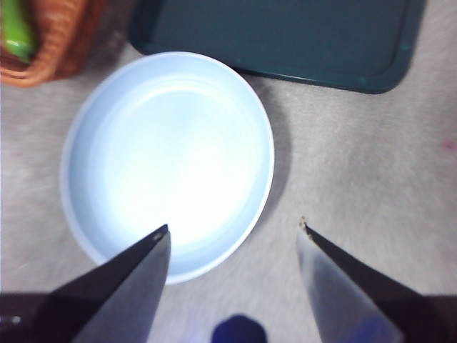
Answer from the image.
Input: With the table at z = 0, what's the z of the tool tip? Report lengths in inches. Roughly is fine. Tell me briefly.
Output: The tool tip's height over the table is 6 inches.
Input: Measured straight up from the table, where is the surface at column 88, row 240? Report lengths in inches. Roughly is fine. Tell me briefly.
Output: Measured up from the table, the surface at column 88, row 240 is at 1 inch.
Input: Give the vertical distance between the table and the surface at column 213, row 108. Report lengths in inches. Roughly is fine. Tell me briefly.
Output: The surface at column 213, row 108 is 0 inches above the table.
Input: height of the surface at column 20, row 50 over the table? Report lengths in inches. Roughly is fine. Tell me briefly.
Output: Relative to the table, the height of the surface at column 20, row 50 is 1 inch.
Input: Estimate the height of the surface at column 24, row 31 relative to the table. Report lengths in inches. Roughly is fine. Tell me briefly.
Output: Relative to the table, the height of the surface at column 24, row 31 is 1 inch.
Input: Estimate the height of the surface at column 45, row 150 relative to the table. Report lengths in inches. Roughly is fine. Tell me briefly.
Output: Relative to the table, the height of the surface at column 45, row 150 is 0 inches.
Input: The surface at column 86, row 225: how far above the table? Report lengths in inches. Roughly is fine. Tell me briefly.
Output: The surface at column 86, row 225 is 1 inch above the table.
